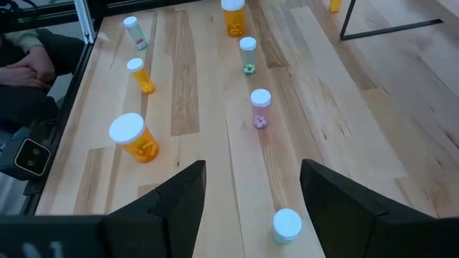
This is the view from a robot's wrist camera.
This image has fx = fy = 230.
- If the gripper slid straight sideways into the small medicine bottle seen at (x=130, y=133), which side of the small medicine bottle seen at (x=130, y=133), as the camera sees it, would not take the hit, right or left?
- left
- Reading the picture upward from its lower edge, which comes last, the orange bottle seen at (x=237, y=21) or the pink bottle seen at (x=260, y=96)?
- the orange bottle
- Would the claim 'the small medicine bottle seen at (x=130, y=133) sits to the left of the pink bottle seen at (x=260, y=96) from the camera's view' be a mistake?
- no
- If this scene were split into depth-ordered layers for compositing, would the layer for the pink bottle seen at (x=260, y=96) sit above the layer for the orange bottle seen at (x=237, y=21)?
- yes
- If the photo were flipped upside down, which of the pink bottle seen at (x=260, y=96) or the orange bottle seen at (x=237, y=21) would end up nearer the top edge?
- the pink bottle
